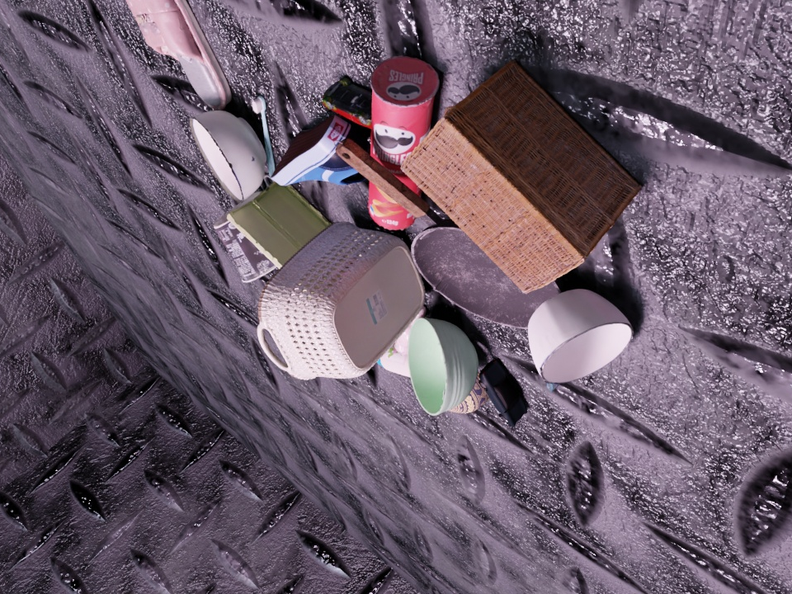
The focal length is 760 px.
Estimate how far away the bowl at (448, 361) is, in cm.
116.9
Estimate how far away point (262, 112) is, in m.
1.18
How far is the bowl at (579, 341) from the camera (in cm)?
87.0
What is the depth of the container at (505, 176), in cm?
74.6
